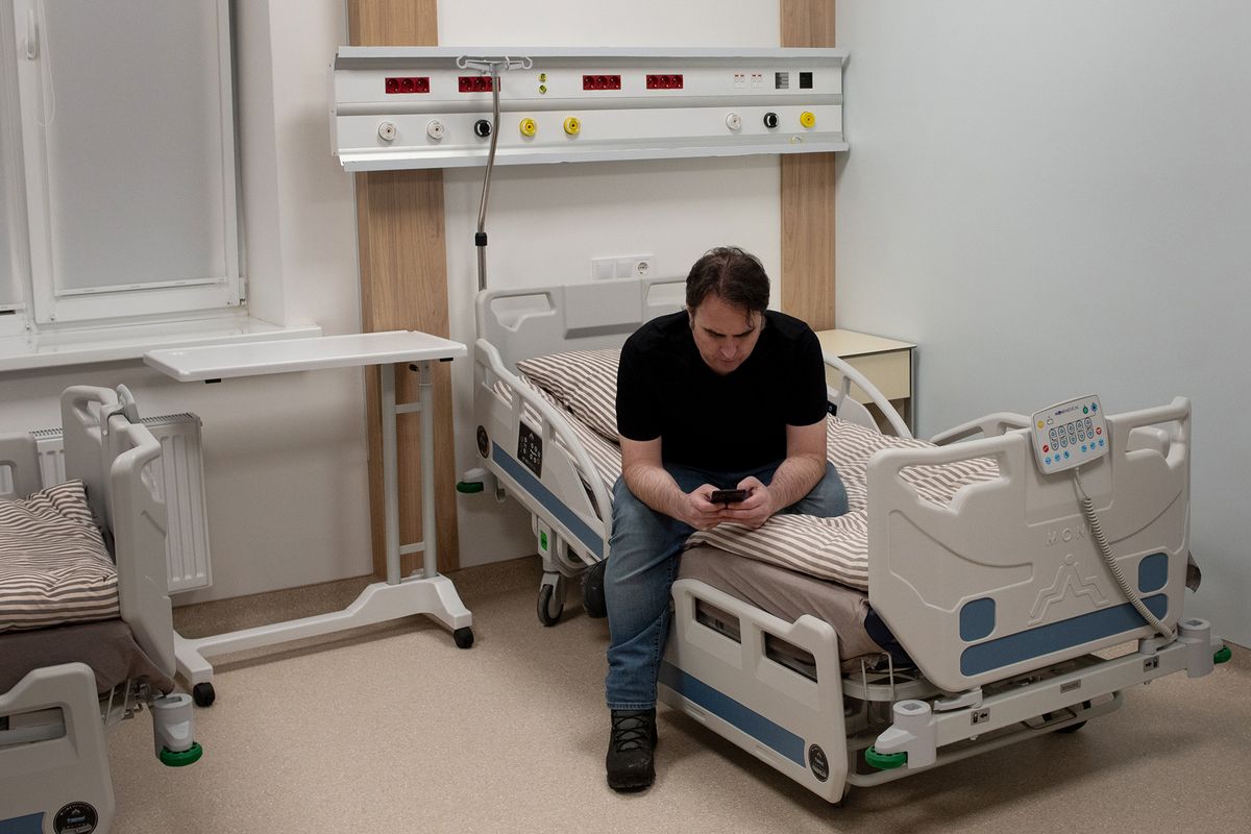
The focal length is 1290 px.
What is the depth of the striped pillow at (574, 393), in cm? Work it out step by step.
Edge pixels: (517, 366), (618, 366)
Physical size ≈ 27.2 cm
Apparent size = 618 - 517 = 101 px
Distance = focal length × physical size / apparent size = 1290 × 27.2 / 101 = 347.4 cm
